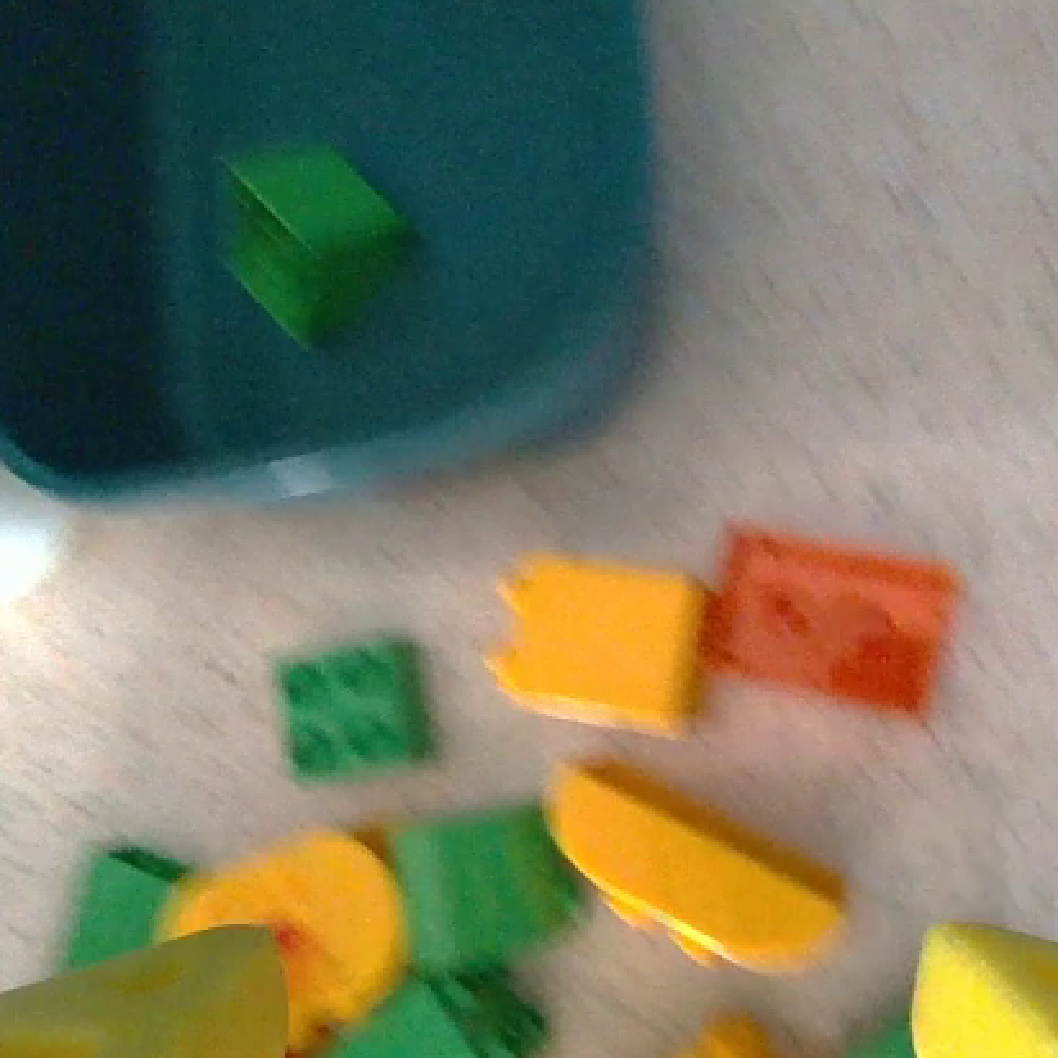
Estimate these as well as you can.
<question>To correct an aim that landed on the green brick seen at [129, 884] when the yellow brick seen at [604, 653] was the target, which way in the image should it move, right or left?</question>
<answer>right</answer>
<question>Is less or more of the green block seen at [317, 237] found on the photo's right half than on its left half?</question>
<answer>less</answer>
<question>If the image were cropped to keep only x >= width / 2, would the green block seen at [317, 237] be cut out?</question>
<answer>yes</answer>
